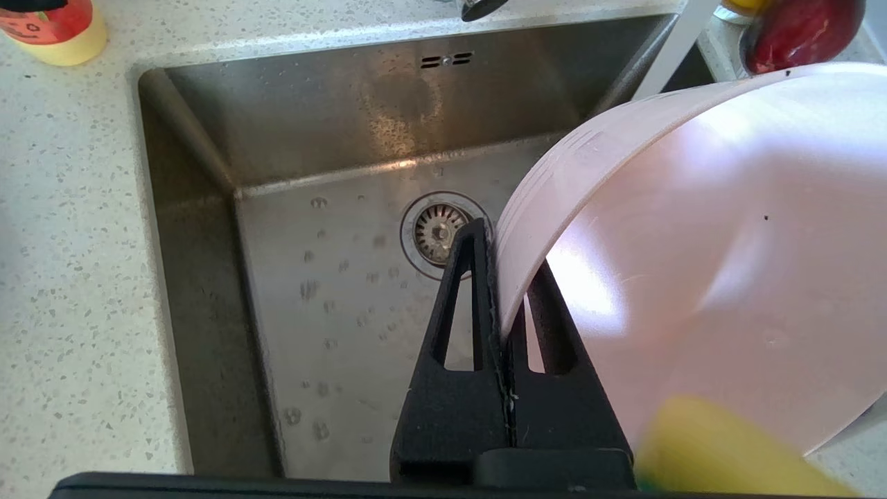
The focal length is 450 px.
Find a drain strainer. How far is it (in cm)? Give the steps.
Location: (441, 212)
Opposite edges: (410, 262), (460, 194)
Size in the image = sqrt((460 - 410)**2 + (262 - 194)**2) = 84 px
Actual size ~ 11.0 cm
Depth = focal length * actual size / size in the image = 450 * 11.0 / 84 = 58.9 cm
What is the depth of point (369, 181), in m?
0.561
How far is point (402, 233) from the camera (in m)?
0.552
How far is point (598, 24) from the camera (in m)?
0.433
